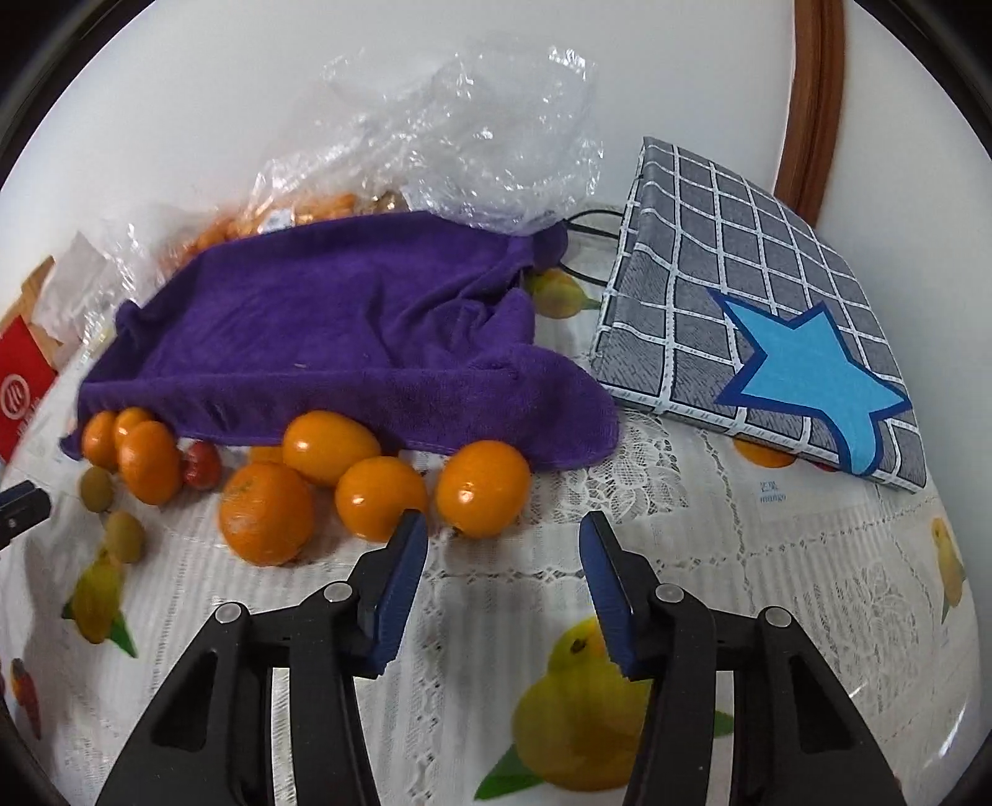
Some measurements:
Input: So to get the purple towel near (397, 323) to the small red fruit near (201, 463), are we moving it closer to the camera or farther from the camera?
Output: closer
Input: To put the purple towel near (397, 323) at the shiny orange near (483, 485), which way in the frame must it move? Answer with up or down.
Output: down
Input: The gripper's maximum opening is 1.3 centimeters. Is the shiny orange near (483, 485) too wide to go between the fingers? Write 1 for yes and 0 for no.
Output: 1
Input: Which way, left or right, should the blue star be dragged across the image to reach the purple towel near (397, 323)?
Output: left
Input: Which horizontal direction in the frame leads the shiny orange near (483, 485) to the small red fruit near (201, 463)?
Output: left
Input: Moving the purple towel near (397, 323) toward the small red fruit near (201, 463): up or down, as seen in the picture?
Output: down
